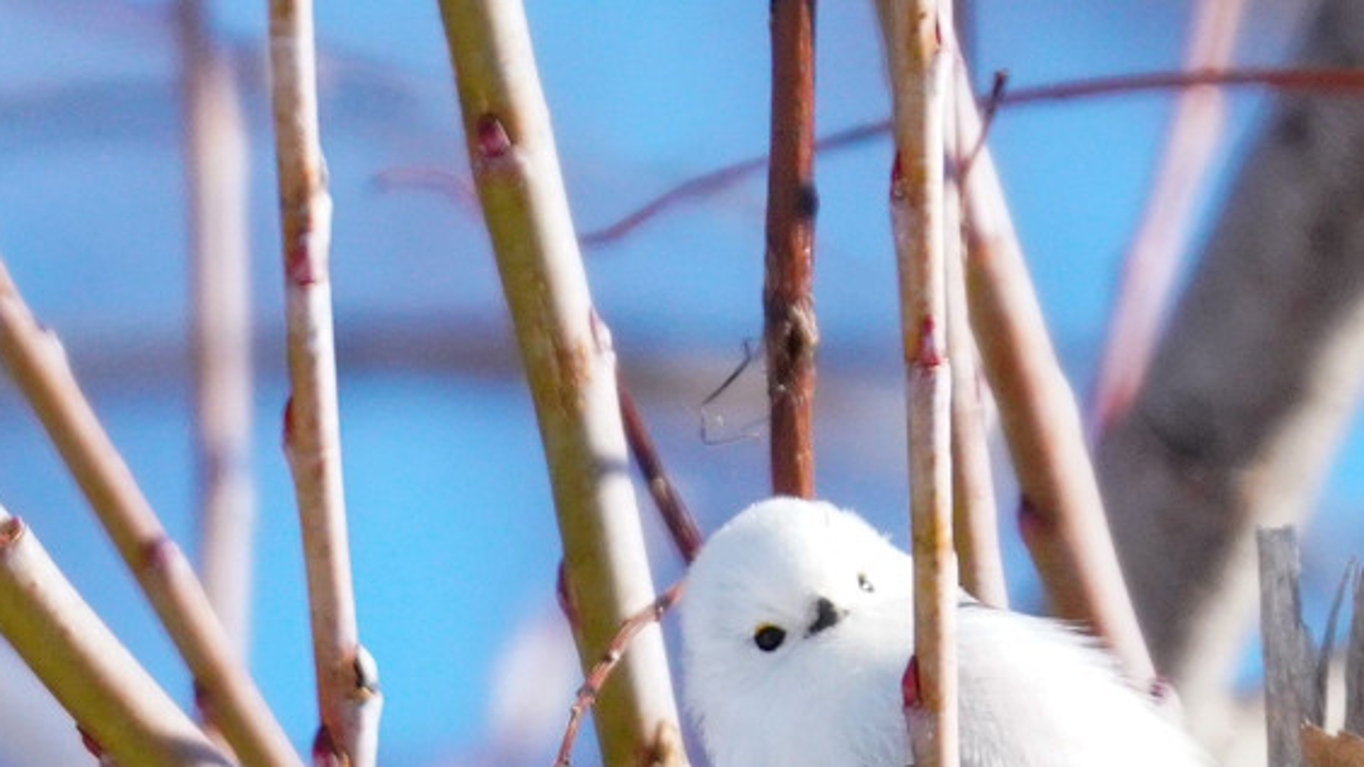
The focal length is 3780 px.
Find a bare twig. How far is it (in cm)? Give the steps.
Location: (1036, 402)
Opposite edges: (886, 32), (1133, 678)
Size in the image = √((1133 - 886)² + (678 - 32)²) = 692 px
Physical size ≈ 8.4 cm
Distance = focal length · physical size / size in the image = 3780 · 8.4 / 692 = 45.9 cm
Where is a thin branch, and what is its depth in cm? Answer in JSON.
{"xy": [1266, 85], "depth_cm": 49.0}
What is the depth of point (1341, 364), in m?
0.584
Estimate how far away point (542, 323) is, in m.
0.402
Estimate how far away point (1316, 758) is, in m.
0.436
